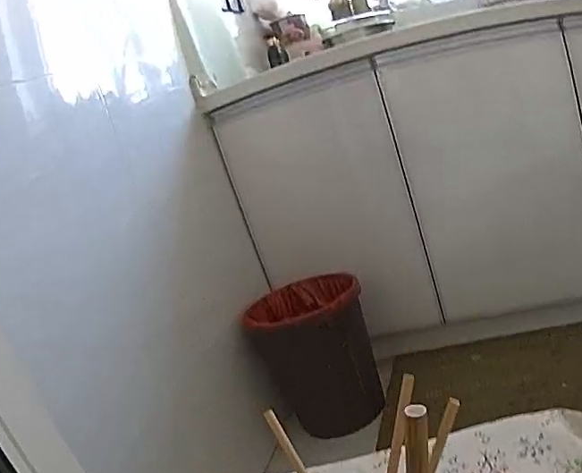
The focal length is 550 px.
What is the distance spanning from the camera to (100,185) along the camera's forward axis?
35.79 inches

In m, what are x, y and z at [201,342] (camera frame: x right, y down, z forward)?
(-0.178, 0.200, 1.062)

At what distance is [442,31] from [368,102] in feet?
0.72

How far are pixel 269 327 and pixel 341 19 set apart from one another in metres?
1.07

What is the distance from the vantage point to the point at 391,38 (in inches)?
43.76

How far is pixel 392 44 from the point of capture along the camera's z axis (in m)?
1.11

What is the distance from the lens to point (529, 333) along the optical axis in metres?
1.24

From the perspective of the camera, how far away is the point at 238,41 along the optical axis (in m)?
1.53

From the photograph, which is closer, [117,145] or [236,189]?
[117,145]

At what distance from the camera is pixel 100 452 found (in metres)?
0.74

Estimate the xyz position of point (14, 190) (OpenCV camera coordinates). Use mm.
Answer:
(-399, -87, 726)

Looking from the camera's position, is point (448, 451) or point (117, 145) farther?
point (117, 145)

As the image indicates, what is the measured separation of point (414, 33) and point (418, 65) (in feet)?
0.24

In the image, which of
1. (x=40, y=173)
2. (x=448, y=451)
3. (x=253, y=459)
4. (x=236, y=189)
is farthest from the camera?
(x=236, y=189)

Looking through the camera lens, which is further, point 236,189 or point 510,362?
point 236,189

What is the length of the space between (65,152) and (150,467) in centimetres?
52.2

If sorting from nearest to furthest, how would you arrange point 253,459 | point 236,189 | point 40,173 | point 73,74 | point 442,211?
1. point 40,173
2. point 73,74
3. point 253,459
4. point 442,211
5. point 236,189

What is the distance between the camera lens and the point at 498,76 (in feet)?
3.52

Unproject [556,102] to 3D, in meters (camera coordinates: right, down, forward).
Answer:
(0.531, -0.309, 1.049)

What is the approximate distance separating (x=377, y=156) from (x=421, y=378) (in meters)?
0.53

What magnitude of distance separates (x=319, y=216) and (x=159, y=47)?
0.55m

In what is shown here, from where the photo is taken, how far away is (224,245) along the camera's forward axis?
1.24 metres

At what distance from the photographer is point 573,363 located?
1061mm
